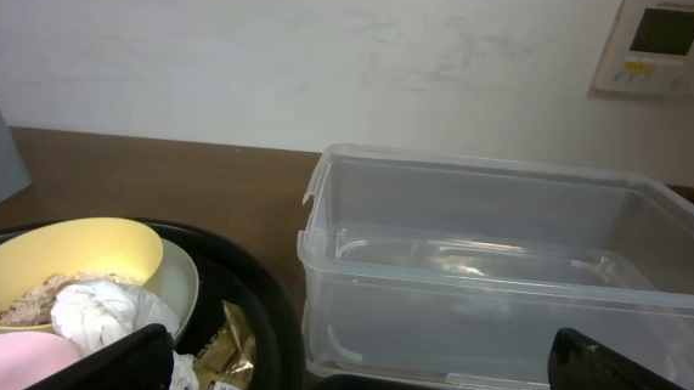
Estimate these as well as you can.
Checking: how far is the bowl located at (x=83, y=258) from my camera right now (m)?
The z-distance from the camera to the bowl located at (x=83, y=258) is 0.325 m.
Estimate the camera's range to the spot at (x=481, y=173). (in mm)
The estimated depth of the spot at (x=481, y=173) from the camera is 392 mm.
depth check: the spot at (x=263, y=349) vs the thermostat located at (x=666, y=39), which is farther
Given the spot at (x=263, y=349) and the thermostat located at (x=666, y=39), the farther one from the lens is the thermostat located at (x=666, y=39).
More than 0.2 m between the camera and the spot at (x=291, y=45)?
yes
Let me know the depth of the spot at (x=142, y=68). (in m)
The spot at (x=142, y=68) lies at roughly 0.580 m from the camera.
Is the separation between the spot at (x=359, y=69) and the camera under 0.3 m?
no
